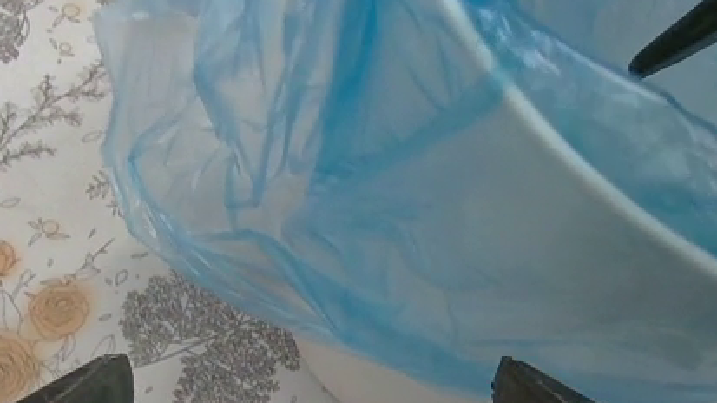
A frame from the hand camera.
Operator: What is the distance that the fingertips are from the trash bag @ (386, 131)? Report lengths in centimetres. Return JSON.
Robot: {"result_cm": 5.4}
